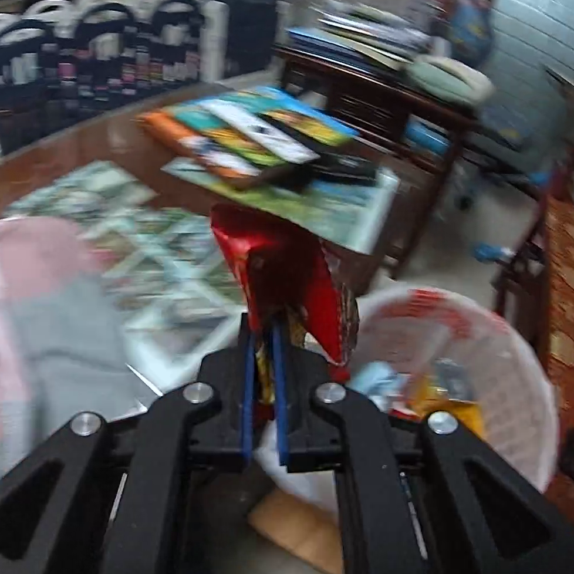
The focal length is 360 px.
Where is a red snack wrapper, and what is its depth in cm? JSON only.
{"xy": [276, 259], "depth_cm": 10.4}
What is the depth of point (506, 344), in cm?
33.6
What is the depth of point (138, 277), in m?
0.360
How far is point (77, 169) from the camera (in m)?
0.488
